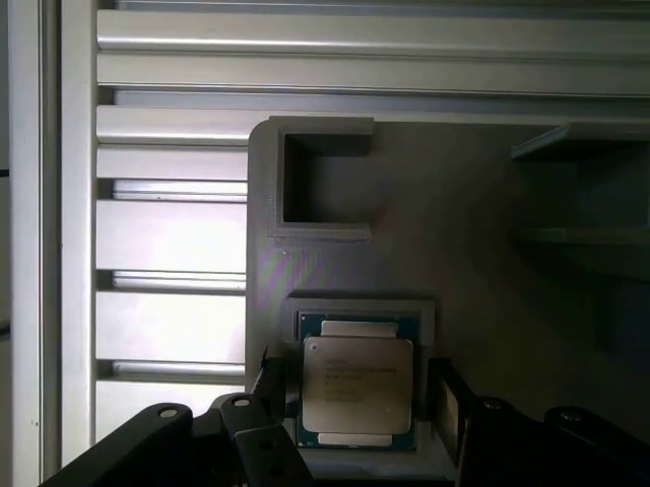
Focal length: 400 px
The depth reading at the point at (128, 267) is 6.8 in.
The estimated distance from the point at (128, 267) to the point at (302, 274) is 3.0 in.
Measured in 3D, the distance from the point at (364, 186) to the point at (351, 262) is 1.2 in.
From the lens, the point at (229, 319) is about 6.9 in away.
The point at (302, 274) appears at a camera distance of 6.5 in.
